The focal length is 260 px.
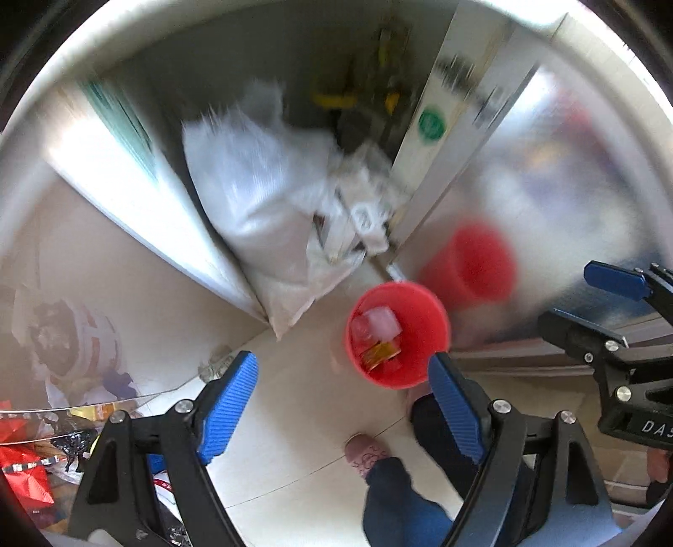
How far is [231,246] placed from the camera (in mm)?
411

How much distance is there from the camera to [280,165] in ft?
0.92

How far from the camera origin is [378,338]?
657mm

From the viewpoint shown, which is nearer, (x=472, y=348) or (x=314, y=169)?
(x=314, y=169)

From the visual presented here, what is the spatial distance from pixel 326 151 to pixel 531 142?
0.27 meters

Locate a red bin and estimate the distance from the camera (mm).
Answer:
(417, 320), 604 mm

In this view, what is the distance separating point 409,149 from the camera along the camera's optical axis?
36.9 cm

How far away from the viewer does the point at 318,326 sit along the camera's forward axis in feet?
2.35

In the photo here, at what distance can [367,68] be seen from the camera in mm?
291

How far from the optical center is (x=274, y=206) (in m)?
0.33

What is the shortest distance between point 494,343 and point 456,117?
0.44 meters

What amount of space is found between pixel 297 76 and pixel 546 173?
0.33 m

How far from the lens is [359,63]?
0.28 m

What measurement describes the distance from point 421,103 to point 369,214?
26.2 cm

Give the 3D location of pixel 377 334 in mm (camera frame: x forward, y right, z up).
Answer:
(663, 101, -135)

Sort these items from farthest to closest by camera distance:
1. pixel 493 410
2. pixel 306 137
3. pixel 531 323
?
pixel 531 323
pixel 306 137
pixel 493 410

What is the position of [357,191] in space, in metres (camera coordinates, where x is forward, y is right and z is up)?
(0.453, 0.035, 0.170)

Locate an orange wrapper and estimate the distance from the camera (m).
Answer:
(381, 354), 0.649 m

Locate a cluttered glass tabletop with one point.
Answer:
(38,442)
